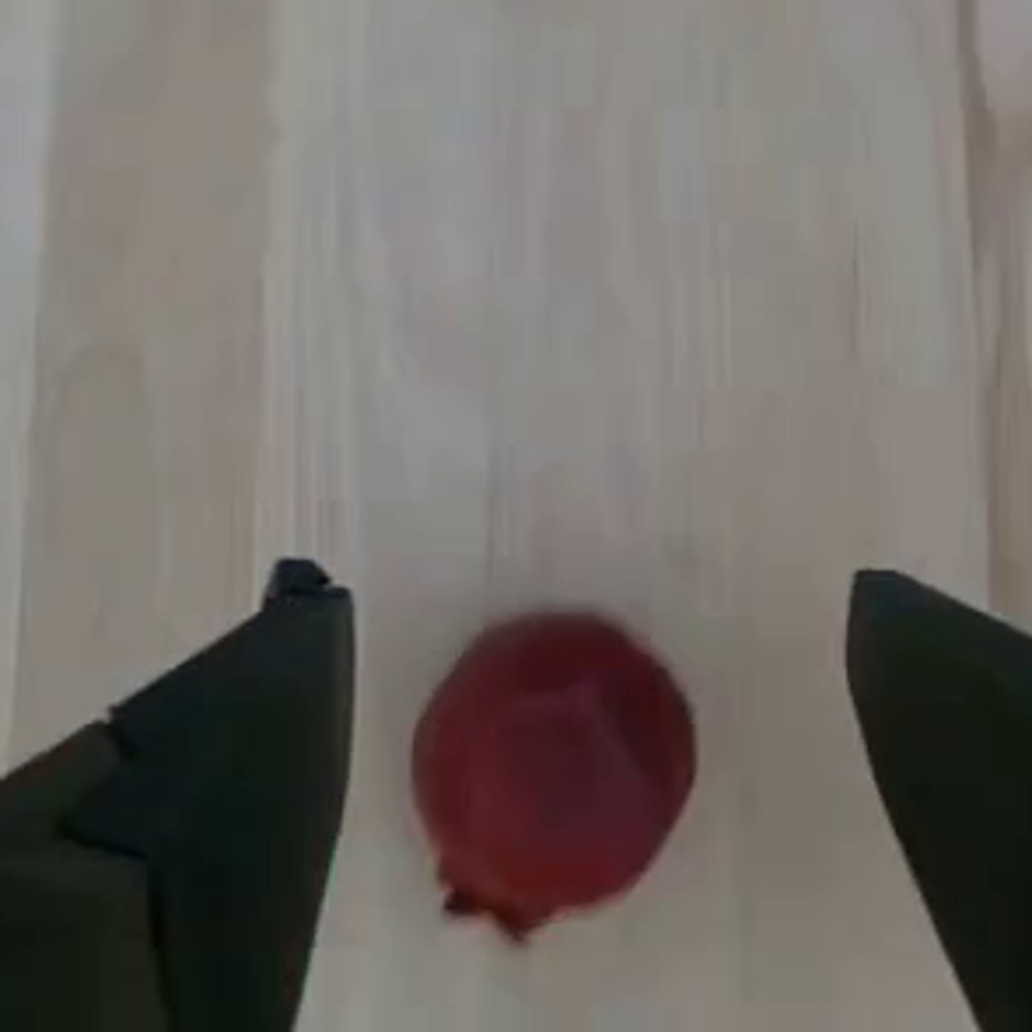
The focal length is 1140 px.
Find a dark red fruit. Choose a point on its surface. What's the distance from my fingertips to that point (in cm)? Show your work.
Where the fingertips would meet: at (596, 612), depth ≈ 11.0 cm
Dark red fruit: at (557, 722), depth ≈ 17.5 cm
Ahead = object depth − fingertip depth = 17.5 − 11.0 = 6.5 cm
Right of the fingertips ≈ 0.0 cm
Down from the fingertips ≈ 2.8 cm
Straight-line distance = √(ahead² + right² + down²) = √(6.5² + 0.0² + 2.8²) = 7.1 cm
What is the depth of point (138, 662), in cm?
21.8
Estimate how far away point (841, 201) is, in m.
0.219
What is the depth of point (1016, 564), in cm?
20.6
